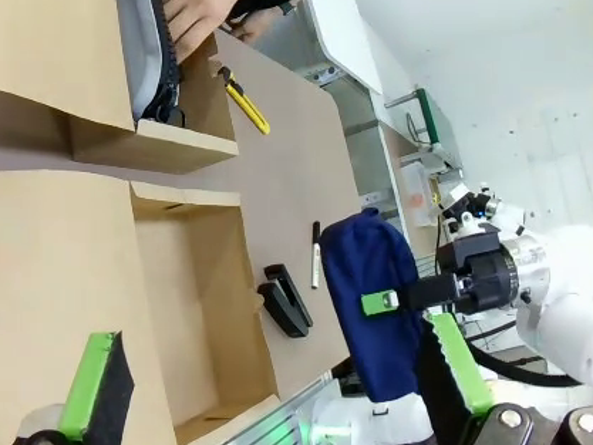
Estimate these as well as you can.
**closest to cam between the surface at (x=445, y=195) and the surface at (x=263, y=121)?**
The surface at (x=263, y=121)

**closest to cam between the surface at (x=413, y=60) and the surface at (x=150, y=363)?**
The surface at (x=150, y=363)

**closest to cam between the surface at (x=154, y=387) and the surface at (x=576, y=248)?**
The surface at (x=154, y=387)

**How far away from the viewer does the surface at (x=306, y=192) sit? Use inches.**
Approx. 38.3 inches

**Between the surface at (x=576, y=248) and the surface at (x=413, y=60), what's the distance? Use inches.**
Approx. 131.3 inches

